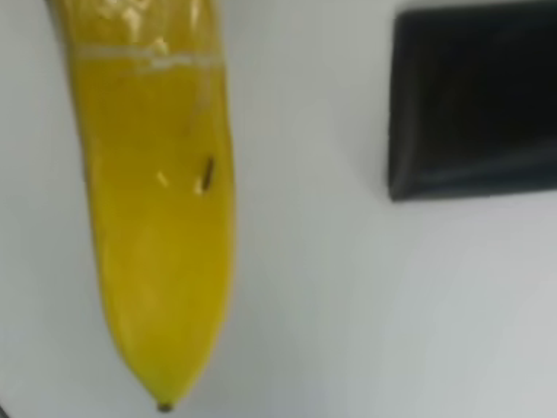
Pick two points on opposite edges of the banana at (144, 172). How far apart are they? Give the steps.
Actual size ≈ 5.8 cm
Opposite edges: (86, 183), (232, 156)
Size in pixels = √((232 - 86)² + (183 - 156)²) = 148 px
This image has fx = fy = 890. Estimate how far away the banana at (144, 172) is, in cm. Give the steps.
Distance = focal length · actual size / size in pixels = 890 · 5.8 / 148 = 34.9 cm
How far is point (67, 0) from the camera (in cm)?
33.2
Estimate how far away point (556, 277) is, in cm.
35.2
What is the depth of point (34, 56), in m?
0.35
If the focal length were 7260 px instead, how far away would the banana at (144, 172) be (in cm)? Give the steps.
Distance = focal length · actual size / size in pixels = 7260 · 5.8 / 148 = 284.5 cm
